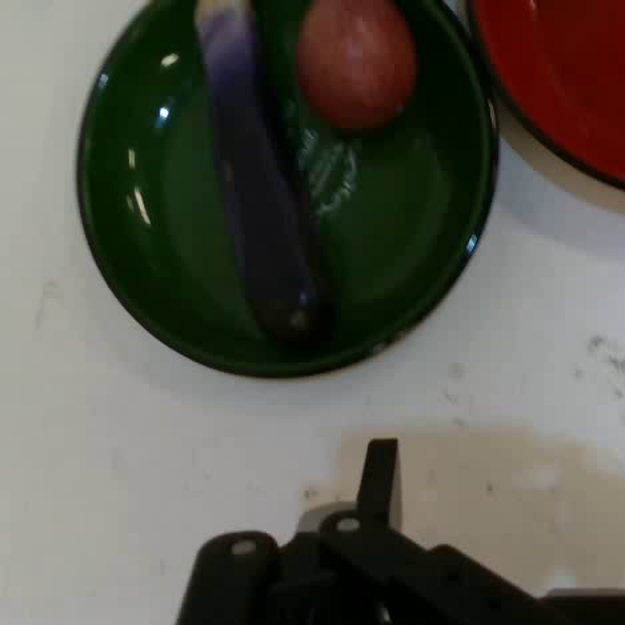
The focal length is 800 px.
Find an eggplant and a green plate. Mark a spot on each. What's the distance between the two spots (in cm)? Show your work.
Eggplant: at (268, 203), depth ≈ 39.4 cm
Green plate: at (401, 193), depth ≈ 42.4 cm
Gap across the image ≈ 6.5 cm
Depth gap = 42.4 − 39.4 = 3.0 cm
Distance = √(gap across the image² + depth gap²) = √(6.5² + 3.0²) = 7.2 cm
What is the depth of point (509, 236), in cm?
41.3
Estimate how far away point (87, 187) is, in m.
0.425
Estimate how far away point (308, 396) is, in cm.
42.3
